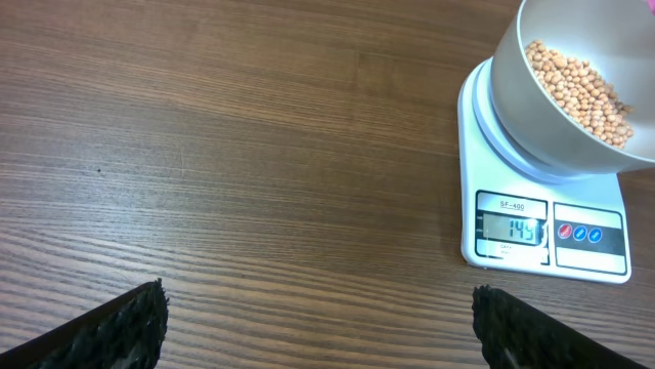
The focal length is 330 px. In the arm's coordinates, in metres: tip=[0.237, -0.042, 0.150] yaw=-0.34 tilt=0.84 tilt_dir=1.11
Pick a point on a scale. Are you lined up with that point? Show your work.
Scale: at (544, 227)
Going straight down, the gripper lands at: (296, 311)
Offset right in the image ~ 0.206 m
Offset up in the image ~ 0.069 m
Image right, in the arm's axes = (cos(yaw), sin(yaw)) = (cos(-0.34), sin(-0.34)) = (0.943, -0.333)
Image up, in the arm's axes = (-sin(yaw), cos(yaw)) = (0.333, 0.943)
Move = offset right * image right + offset up * image up = 0.206 * (0.943, -0.333) + 0.069 * (0.333, 0.943) = (0.217, -0.004) m
Goal = tip + move = (0.237, -0.042) + (0.217, -0.004) = (0.454, -0.046) m
Distance to move = sqrt(0.217**2 + (-0.004)**2) = 0.217 m
Lined up (within 0.02 m)? 0.217 >= 0.02, so no
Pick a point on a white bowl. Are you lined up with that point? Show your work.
White bowl: at (599, 30)
Going straight down, the gripper lands at: (296, 311)
Offset right in the image ~ 0.256 m
Offset up in the image ~ 0.239 m
Image right, in the arm's axes = (cos(yaw), sin(yaw)) = (cos(-0.34), sin(-0.34)) = (0.943, -0.333)
Image up, in the arm's axes = (-sin(yaw), cos(yaw)) = (0.333, 0.943)
Move = offset right * image right + offset up * image up = 0.256 * (0.943, -0.333) + 0.239 * (0.333, 0.943) = (0.321, 0.140) m
Goal = tip + move = (0.237, -0.042) + (0.321, 0.140) = (0.558, 0.098) m
Distance to move = sqrt(0.321**2 + 0.140**2) = 0.350 m
Lined up (within 0.02 m)? 0.350 >= 0.02, so no
